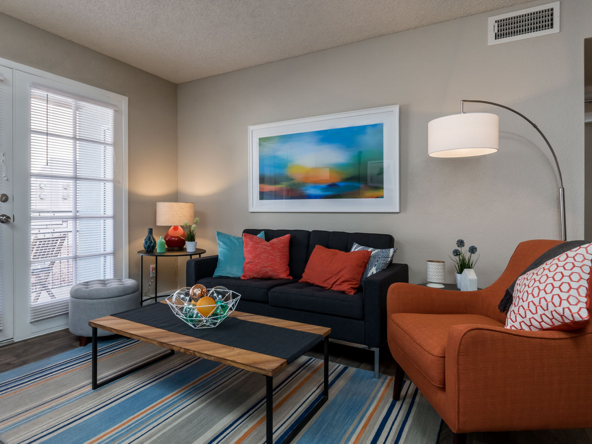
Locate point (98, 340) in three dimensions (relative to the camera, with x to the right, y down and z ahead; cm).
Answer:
(-162, 97, 288)

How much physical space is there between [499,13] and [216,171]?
306cm

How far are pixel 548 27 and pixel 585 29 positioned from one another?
23 centimetres

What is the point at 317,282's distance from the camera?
9.35ft

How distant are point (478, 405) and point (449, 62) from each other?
2657mm

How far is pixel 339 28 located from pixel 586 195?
401 centimetres

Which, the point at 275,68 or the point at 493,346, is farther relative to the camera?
the point at 275,68

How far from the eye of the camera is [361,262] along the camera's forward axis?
108 inches

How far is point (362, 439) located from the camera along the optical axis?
169 centimetres

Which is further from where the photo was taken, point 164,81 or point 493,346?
point 164,81

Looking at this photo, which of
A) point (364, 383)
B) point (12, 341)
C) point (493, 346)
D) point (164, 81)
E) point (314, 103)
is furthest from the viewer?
point (164, 81)

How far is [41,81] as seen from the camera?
9.94 feet

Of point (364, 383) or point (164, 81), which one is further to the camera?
point (164, 81)

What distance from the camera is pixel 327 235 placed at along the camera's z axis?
128 inches

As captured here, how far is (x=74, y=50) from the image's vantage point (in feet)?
10.9

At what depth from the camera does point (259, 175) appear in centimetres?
390

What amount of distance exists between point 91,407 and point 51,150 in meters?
2.32

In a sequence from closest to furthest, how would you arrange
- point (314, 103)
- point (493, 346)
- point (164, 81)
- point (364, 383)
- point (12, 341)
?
1. point (493, 346)
2. point (364, 383)
3. point (12, 341)
4. point (314, 103)
5. point (164, 81)

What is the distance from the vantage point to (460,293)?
2.20m

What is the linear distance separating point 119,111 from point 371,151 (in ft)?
8.69

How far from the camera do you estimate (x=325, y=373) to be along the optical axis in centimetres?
200

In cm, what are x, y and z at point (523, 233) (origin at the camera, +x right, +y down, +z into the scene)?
(174, 9, 280)

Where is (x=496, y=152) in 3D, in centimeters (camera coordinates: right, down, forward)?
(157, -55, 286)
